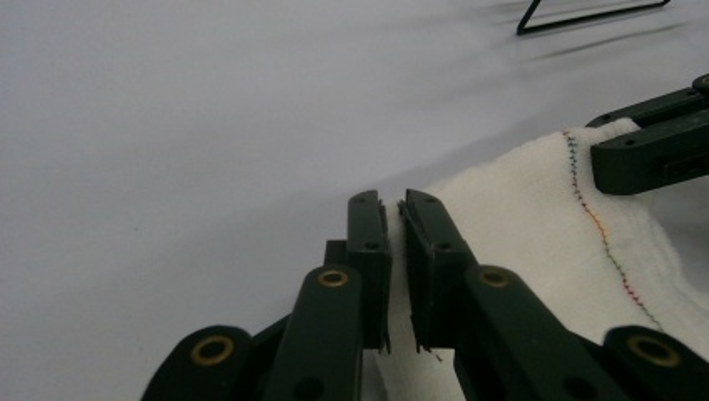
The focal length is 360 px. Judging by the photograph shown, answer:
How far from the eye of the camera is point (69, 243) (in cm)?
12.1

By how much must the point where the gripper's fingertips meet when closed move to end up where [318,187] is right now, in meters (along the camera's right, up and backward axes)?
(-0.025, 0.013, -0.040)

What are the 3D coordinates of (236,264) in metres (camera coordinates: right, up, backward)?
(-0.042, -0.023, -0.129)

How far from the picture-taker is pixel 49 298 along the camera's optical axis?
0.111m

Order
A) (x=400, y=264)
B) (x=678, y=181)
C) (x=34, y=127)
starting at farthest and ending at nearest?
(x=34, y=127)
(x=678, y=181)
(x=400, y=264)

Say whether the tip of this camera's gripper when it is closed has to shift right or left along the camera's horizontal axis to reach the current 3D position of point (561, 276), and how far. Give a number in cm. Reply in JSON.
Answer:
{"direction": "right", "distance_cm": 6.3}

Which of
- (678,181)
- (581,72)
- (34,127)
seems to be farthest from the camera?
(581,72)

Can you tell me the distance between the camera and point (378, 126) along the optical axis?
7.06 inches

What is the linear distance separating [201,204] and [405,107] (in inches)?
4.40

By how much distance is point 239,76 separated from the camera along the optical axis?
0.177 meters

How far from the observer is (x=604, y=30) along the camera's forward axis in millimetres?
285

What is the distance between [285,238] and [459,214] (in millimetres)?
64

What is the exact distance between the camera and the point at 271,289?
12.7cm

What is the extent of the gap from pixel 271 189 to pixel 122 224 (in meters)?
0.054

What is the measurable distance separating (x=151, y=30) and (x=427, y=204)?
6.73 inches

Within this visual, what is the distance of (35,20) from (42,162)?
0.084 meters

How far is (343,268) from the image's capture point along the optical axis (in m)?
0.073

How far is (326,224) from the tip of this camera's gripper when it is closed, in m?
0.038

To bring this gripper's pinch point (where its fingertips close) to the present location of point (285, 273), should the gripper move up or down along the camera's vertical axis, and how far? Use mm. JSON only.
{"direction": "down", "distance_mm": 19}

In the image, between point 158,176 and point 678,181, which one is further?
point 158,176

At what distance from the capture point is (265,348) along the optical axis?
65 mm

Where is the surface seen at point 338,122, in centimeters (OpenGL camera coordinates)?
(-0.8, 3.8, -17.5)

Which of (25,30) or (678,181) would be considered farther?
(25,30)

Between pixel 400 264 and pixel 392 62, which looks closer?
pixel 400 264

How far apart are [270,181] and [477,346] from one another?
0.108 metres

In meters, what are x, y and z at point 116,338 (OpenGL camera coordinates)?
(-0.073, -0.042, -0.109)

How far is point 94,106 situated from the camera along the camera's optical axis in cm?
15.1
